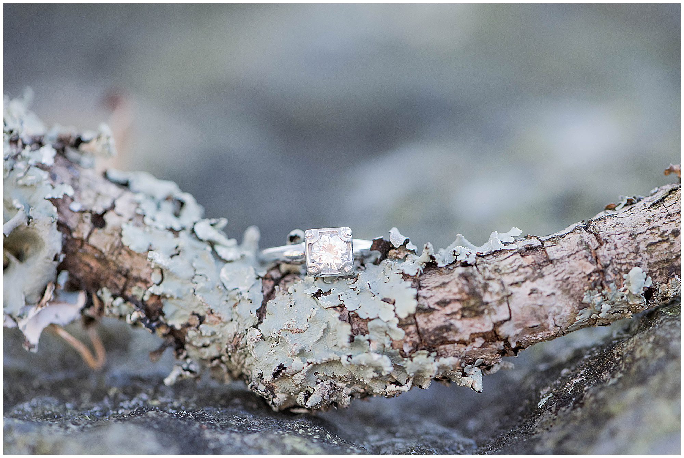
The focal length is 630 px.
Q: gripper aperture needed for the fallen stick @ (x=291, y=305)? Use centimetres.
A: Around 2.2 cm.
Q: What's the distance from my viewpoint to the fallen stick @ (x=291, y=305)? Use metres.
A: Around 0.113 m.
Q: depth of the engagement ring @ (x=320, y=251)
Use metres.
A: Around 0.112 m.
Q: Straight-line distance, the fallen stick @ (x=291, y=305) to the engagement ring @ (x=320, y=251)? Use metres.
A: Around 0.011 m.
